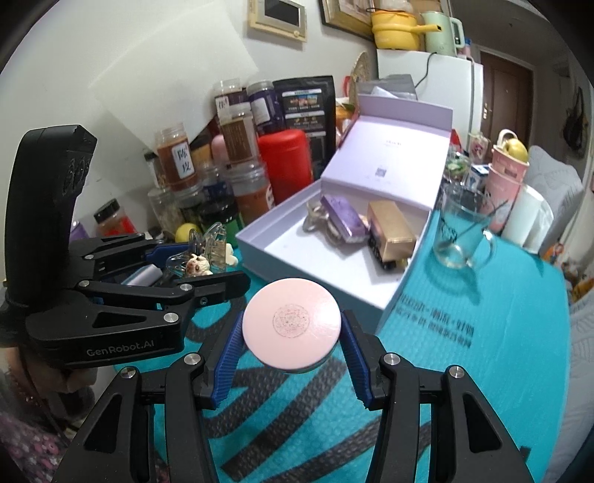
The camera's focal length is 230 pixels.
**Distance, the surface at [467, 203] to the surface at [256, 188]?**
356 mm.

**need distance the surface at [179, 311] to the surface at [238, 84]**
451 mm.

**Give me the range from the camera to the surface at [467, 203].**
277 mm.

